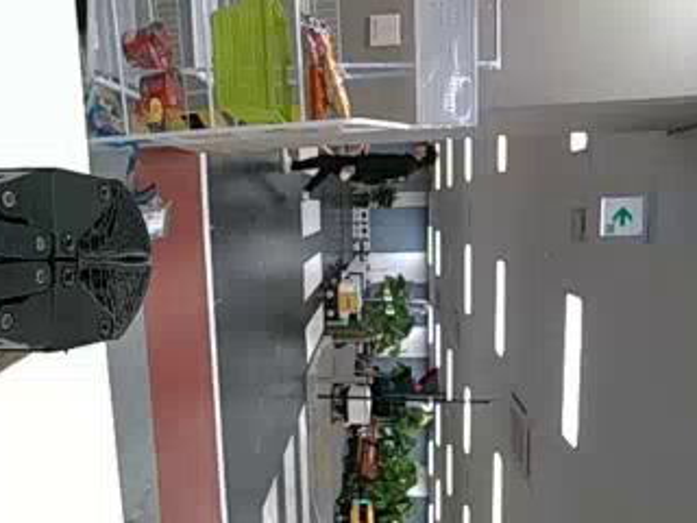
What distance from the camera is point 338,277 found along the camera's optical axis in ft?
33.73

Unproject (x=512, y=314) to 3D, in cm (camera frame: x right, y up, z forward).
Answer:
(201.3, -65.9, 601.3)

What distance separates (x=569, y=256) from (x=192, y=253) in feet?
10.25

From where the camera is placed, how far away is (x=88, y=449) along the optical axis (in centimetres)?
51.6

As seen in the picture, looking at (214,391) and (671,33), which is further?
(214,391)

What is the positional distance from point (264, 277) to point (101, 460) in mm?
4096

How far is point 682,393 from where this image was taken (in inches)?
104.76

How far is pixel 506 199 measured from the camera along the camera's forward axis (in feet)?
20.44

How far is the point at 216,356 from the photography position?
3237mm

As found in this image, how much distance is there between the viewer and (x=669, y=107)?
6.836 feet

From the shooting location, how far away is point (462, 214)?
30.336 feet

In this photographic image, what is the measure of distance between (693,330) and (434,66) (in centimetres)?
206.2

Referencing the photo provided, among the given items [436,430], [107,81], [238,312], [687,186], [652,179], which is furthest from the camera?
[436,430]

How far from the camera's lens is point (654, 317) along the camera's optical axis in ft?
9.57

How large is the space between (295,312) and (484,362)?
332.4cm

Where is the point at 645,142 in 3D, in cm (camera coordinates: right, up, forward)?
(177.0, 71.3, 295.5)

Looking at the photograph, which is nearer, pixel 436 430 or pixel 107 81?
pixel 107 81

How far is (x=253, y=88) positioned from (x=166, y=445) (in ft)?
6.40

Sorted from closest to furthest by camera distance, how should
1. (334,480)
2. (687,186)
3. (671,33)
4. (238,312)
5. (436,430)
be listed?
1. (671,33)
2. (687,186)
3. (238,312)
4. (334,480)
5. (436,430)

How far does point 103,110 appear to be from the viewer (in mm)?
1445

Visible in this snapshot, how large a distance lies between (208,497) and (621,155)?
351.6cm

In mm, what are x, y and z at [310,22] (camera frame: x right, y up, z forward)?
(-114, 701, 1371)

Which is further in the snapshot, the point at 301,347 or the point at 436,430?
the point at 436,430
